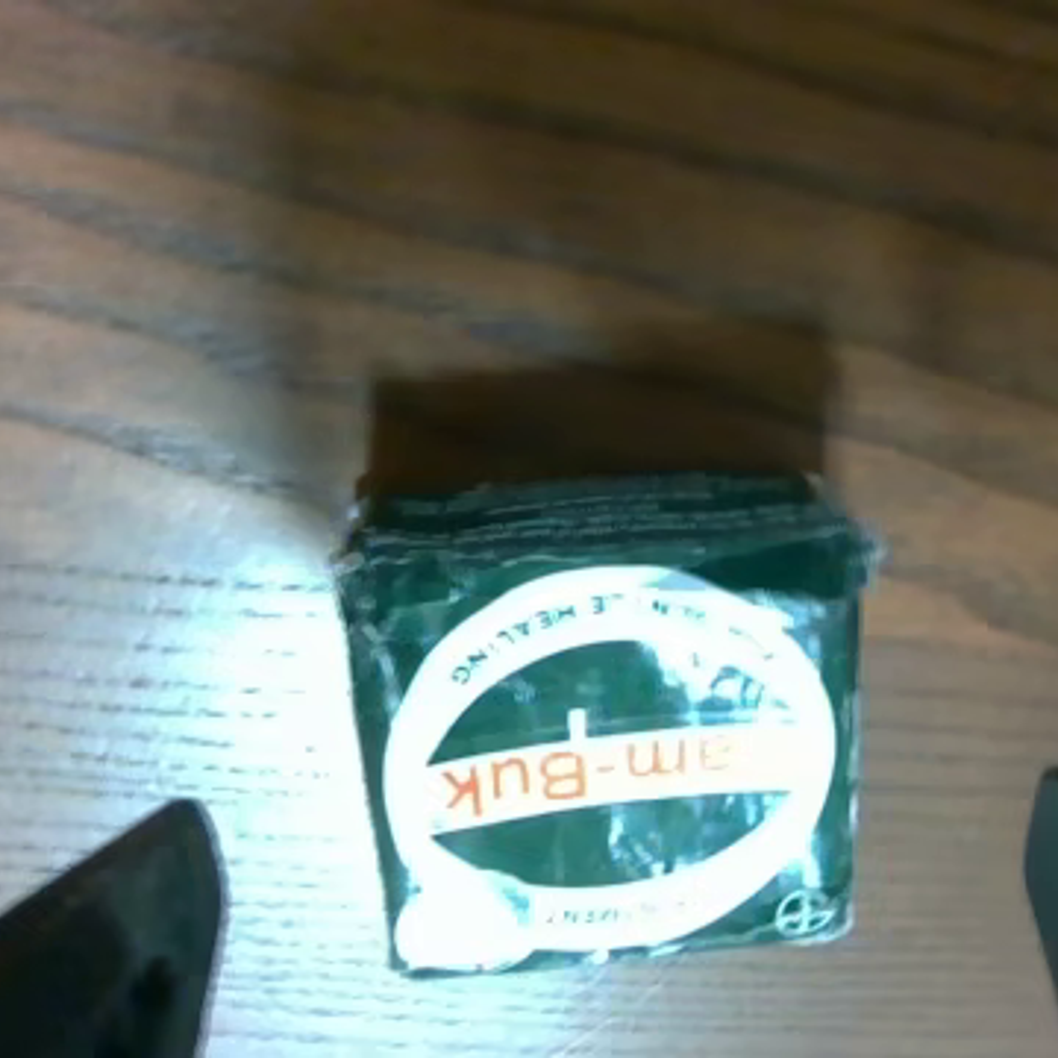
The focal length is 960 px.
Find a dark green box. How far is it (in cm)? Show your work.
Pixel: (601, 621)
Edges: (362, 740), (856, 695)
Size in the image = √((856 - 362)² + (740 - 695)²) = 496 px
Physical size ≈ 5.7 cm
Distance from the camera = focal length × physical size / size in the image = 960 × 5.7 / 496 = 11.0 cm
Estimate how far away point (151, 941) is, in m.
0.080
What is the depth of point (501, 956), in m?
0.115
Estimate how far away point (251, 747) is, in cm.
13.9
